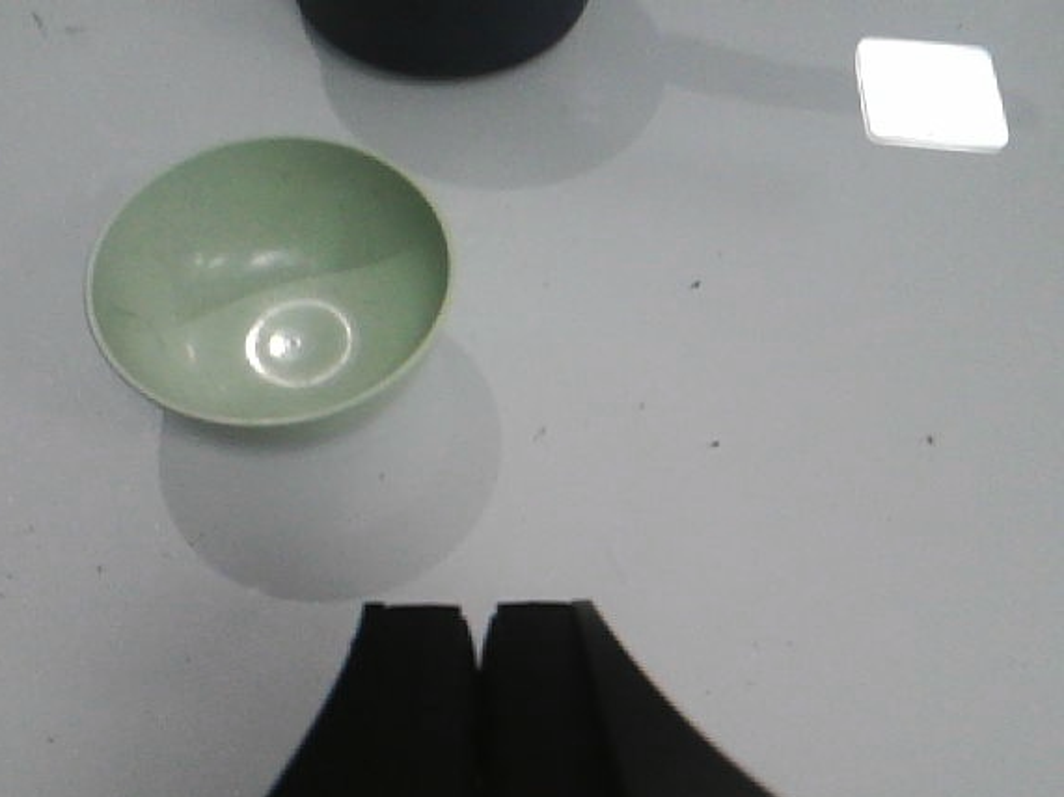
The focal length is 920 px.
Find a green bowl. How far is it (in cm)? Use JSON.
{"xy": [267, 283], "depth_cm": 40.9}
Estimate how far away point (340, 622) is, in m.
0.34
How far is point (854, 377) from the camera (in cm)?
39.1
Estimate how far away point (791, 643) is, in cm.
33.9
